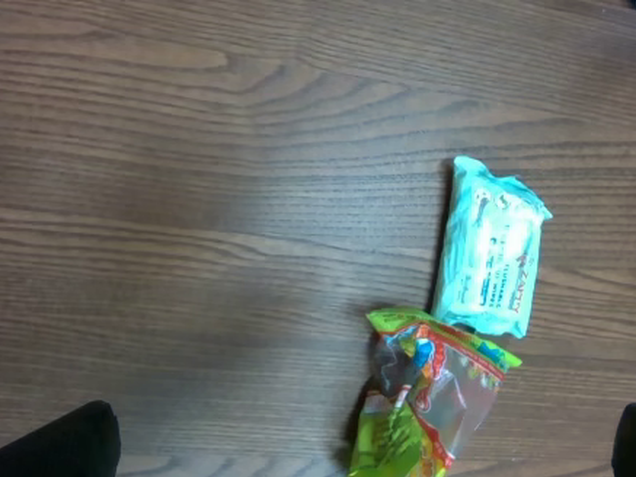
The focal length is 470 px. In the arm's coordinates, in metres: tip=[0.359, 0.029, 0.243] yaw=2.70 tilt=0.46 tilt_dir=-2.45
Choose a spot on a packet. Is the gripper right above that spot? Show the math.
Packet: pixel (498, 213)
Where the gripper would land: (285, 295)
Offset right in the picture ≈ 0.147 m
Offset up in the picture ≈ 0.061 m
Picture right, in the arm's axes = (cos(yaw), sin(yaw)) = (cos(2.70), sin(2.70)) = (-0.904, 0.427)
Picture up, in the arm's axes = (-sin(yaw), cos(yaw)) = (-0.427, -0.904)
Move = offset right × picture right + offset up × picture up = 0.147 × (-0.904, 0.427) + 0.061 × (-0.427, -0.904) = (-0.159, 0.008) m
Target = tip + move = (0.359, 0.029) + (-0.159, 0.008) = (0.200, 0.037) m
Length of the move = √((-0.159)² + 0.008²) = 0.159 m
Lined up (within 0.02 m)? 0.159 ≥ 0.02, so no
